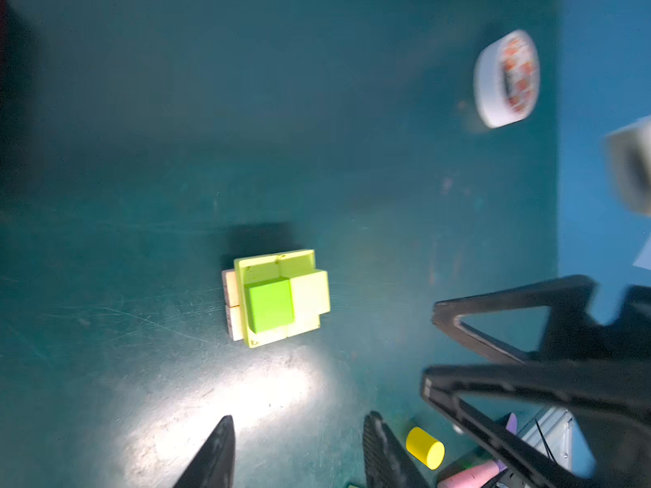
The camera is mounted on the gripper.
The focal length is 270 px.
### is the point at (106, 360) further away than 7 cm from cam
Yes.

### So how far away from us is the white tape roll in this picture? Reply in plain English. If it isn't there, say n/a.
The camera is 39.1 cm from the white tape roll.

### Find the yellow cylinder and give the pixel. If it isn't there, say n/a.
(426, 447)

